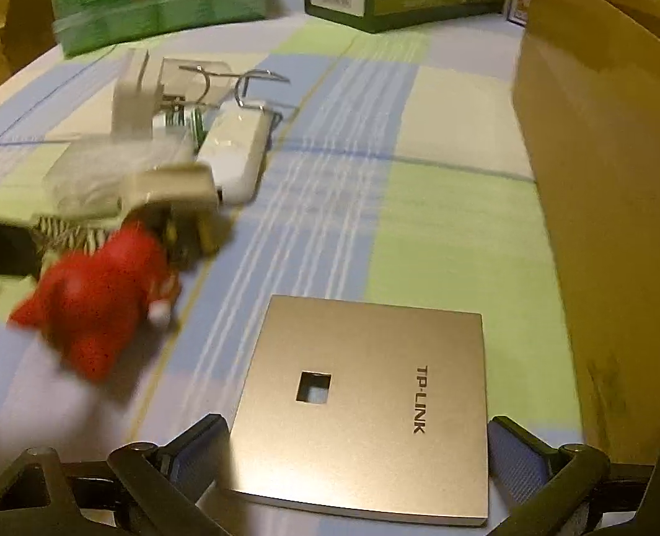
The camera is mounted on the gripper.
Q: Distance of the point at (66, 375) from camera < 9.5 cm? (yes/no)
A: No.
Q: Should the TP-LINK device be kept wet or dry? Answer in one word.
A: Dry
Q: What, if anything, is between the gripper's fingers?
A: A flat, gold-coloured TP-LINK square
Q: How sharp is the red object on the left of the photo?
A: It looks blurry, with soft edges.
